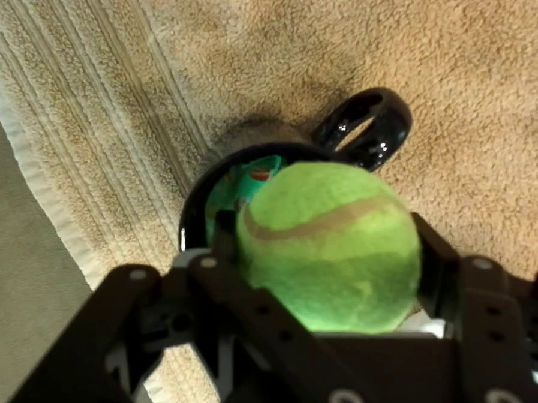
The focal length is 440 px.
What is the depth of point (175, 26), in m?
0.24
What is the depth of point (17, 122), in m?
0.26
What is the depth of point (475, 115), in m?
0.25
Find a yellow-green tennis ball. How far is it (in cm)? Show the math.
Pixel: (327, 232)
Opposite edges: (238, 244), (419, 250)
Size in the image = sqrt((419 - 238)^2 + (250 - 244)^2) = 181 px
Actual size ≈ 5.7 cm
Depth = focal length * actual size / size in the image = 440 * 5.7 / 181 = 13.9 cm
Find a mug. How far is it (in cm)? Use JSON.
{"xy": [261, 140], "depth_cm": 18.0}
